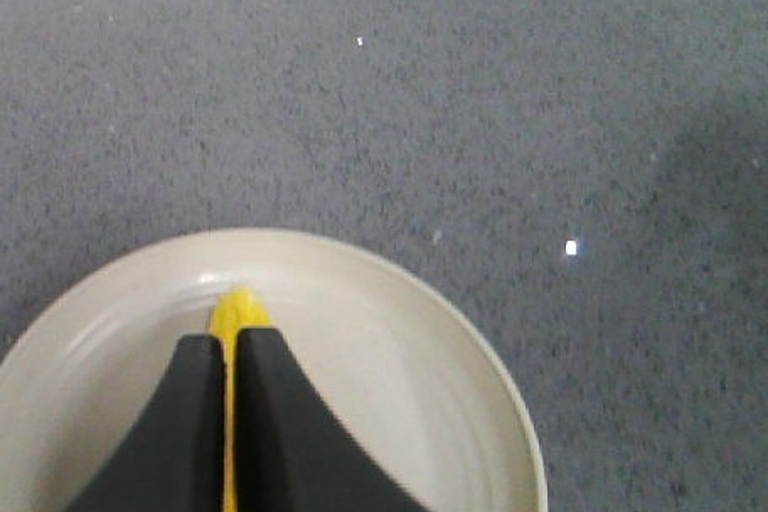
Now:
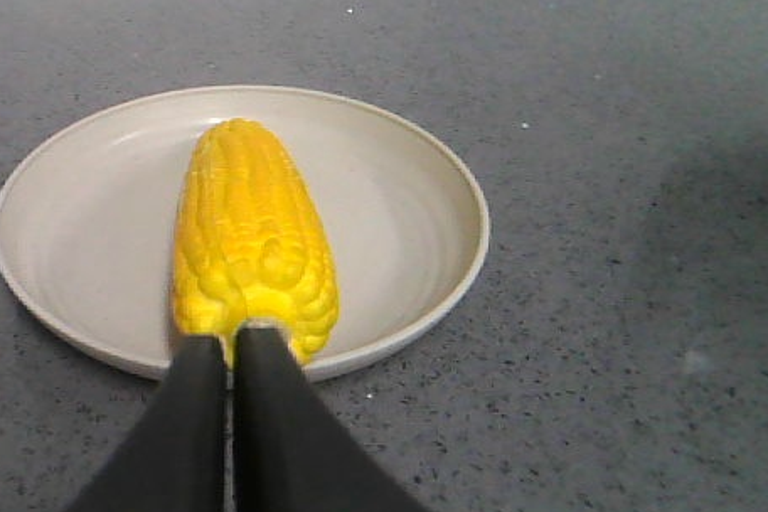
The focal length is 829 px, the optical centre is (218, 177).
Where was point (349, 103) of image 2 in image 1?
[366, 252]
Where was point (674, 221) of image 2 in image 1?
[743, 421]
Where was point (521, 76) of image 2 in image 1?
[561, 159]
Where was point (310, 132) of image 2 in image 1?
[322, 287]
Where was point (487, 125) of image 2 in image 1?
[525, 249]
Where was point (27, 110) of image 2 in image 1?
out of view
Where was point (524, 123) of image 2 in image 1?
[567, 244]
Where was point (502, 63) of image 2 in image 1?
[539, 134]
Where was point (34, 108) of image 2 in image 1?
[0, 229]
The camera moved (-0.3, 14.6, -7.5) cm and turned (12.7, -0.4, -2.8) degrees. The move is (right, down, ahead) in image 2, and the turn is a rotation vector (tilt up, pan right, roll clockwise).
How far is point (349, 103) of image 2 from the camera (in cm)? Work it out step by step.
In image 1: (366, 252)
Lens distortion: small
Without the rotation = (366, 252) rotated by (-12.7, 0.4, 2.8) degrees = (370, 452)
Parallax in y = 452 - 103 = 349 px
Pixels from centre = 452 - 177 = 275 px
Depth = (focal length * move down - pixels from centre * move ahead) / parallax = (829 * 14.6 - 275 * (-7.5)) / 349 = (12103.4 - (-2062.5)) / 349 = 14165.9 / 349 = 40.6 cm
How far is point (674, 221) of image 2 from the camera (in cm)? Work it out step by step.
In image 1: (743, 421)
Lens distortion: small
Without the rotation = (743, 421) rotated by (-12.7, 0.4, 2.8) degrees = (787, 670)
Parallax in y = 670 - 221 = 449 px
Pixels from centre = 670 - 177 = 493 px
Depth = (focal length * move down - pixels from centre * move ahead) / parallax = (829 * 14.6 - 493 * (-7.5)) / 449 = (12103.4 - (-3697.5)) / 449 = 15800.9 / 449 = 35.2 cm
